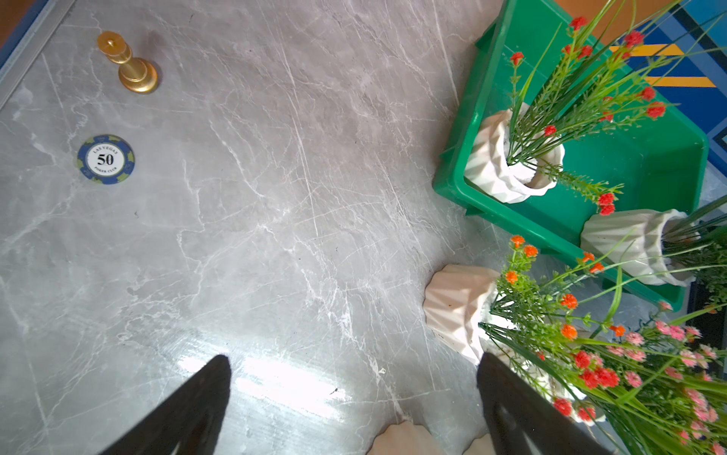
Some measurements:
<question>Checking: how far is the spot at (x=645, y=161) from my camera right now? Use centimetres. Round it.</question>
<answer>roughly 41 cm</answer>
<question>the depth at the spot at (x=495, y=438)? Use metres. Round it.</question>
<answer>roughly 0.09 m</answer>
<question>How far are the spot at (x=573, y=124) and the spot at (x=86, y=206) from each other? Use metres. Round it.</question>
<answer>roughly 0.41 m</answer>
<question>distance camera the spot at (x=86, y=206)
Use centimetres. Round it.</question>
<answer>roughly 22 cm</answer>
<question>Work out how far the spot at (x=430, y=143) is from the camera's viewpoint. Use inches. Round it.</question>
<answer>roughly 12 in</answer>
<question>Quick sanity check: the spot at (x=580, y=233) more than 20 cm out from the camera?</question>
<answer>yes</answer>
